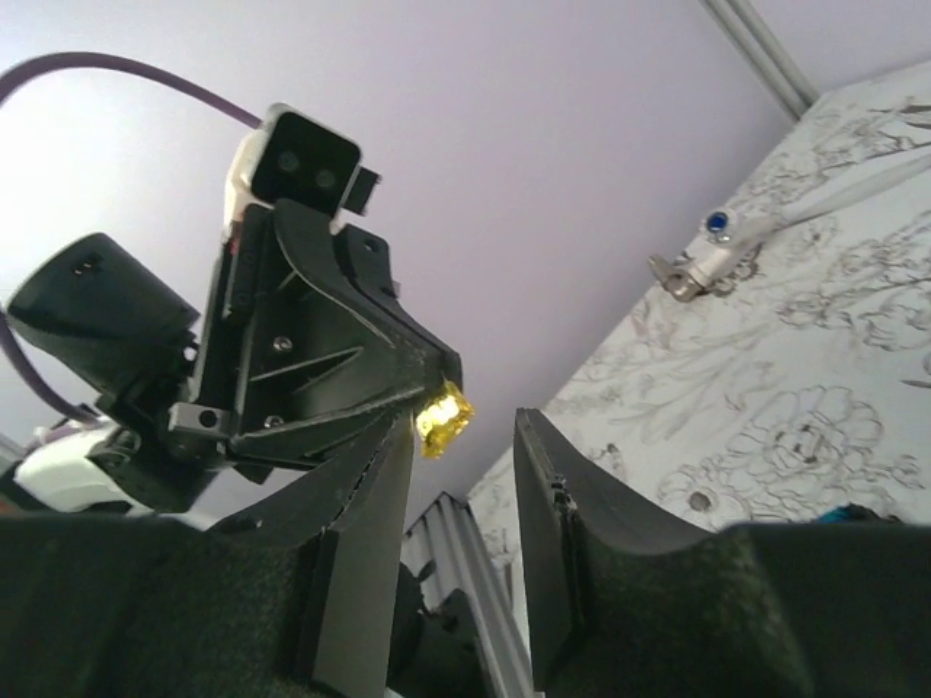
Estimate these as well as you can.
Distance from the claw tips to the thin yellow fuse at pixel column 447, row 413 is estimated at 2mm.
